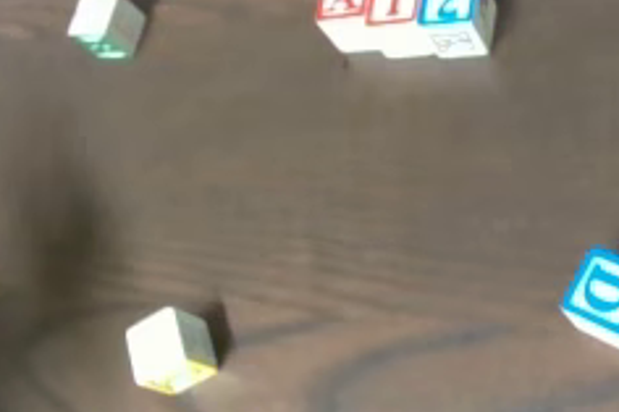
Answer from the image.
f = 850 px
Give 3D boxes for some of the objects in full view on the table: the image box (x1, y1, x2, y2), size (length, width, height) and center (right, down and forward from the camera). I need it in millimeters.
1. small letter cube: [126, 307, 218, 394], [35, 34, 30], [-67, 76, 440] mm

